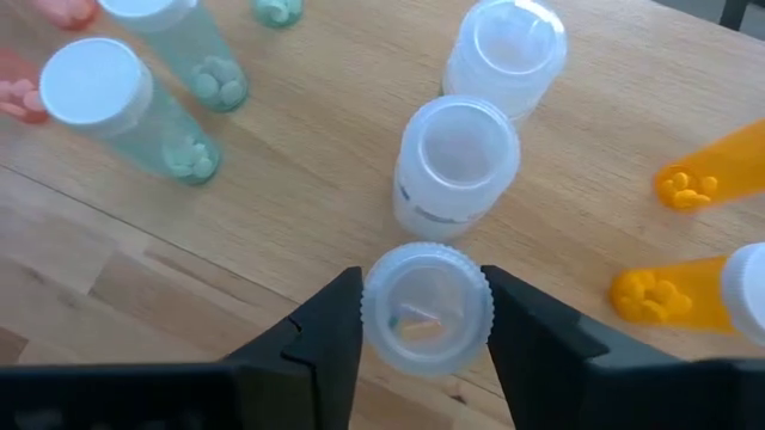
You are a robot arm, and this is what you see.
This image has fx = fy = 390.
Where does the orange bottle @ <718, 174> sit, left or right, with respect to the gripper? right
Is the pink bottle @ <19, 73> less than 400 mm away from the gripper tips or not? yes
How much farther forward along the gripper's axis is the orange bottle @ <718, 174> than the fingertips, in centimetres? approximately 3.6 cm
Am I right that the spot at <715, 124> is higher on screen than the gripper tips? yes
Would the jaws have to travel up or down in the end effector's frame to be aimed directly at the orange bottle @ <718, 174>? up
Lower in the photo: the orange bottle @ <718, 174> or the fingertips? the fingertips
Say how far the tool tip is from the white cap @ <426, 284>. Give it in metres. approximately 0.016 m
